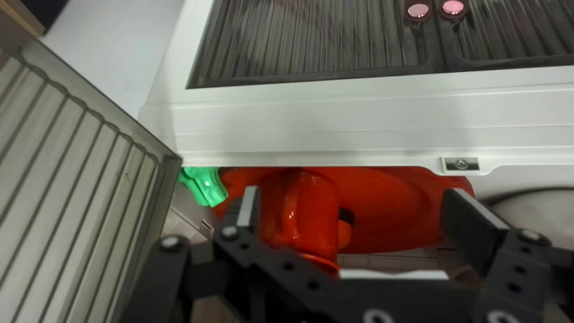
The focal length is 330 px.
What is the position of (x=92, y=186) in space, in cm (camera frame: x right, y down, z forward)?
(-10.9, 1.4, 18.5)

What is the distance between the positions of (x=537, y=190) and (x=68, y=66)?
36.3cm

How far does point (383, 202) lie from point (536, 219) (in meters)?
0.122

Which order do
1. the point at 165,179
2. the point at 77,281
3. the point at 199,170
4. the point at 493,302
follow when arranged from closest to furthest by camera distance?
the point at 493,302 < the point at 77,281 < the point at 165,179 < the point at 199,170

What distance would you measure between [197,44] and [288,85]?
0.349 ft

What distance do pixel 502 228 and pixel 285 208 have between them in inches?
6.59

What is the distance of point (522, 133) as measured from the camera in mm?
188

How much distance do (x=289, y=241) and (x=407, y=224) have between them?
148 mm

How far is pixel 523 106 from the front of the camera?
0.194 metres

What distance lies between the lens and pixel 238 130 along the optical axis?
0.748 ft

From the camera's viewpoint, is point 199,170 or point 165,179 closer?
point 165,179

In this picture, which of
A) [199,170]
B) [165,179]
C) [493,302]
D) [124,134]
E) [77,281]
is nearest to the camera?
[493,302]

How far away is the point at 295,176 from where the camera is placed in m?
0.280

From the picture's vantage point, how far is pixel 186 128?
24.0 cm

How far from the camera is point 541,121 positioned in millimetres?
188

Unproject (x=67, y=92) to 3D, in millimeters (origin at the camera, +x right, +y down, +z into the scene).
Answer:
(-115, -37, 172)

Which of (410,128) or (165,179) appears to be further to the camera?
(165,179)

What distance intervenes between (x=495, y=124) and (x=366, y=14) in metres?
0.133

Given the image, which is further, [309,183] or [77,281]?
[309,183]

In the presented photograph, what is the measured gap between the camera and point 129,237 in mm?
205

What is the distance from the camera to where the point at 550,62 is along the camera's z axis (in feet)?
0.675

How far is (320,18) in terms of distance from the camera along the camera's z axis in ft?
0.892

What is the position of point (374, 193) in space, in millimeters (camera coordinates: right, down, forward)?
(81, 29, 304)
